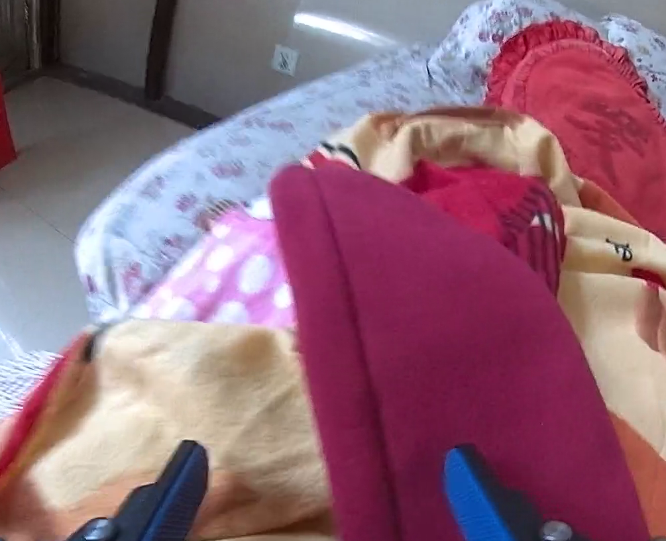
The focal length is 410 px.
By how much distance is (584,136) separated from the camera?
459 mm

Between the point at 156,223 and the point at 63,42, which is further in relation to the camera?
the point at 63,42

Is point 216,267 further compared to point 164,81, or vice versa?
point 164,81

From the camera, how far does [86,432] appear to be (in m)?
0.124

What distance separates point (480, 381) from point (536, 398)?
0.076ft

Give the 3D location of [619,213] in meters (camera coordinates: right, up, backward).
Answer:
(0.247, 0.061, -0.289)

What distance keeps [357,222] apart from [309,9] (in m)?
1.141

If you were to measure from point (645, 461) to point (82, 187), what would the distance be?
1.256 m

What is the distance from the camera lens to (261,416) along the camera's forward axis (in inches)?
4.92

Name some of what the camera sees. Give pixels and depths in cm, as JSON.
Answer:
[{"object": "sleeve", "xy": [408, 320], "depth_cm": 13.8}]

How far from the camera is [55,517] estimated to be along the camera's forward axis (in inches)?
3.59

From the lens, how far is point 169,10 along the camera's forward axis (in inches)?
44.79

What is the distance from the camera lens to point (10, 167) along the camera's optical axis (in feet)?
3.184

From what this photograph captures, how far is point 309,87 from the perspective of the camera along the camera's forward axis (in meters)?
0.496

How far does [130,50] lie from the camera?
128.0 cm

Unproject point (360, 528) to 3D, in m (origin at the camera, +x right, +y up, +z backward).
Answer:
(0.008, -0.073, -0.100)

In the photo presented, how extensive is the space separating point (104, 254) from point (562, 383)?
0.279 metres

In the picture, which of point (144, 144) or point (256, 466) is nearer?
point (256, 466)
